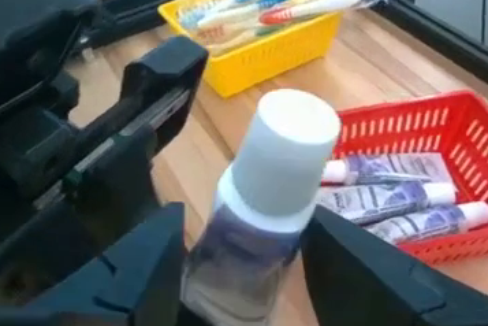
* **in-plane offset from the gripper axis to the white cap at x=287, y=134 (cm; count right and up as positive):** 0.5, 2.7
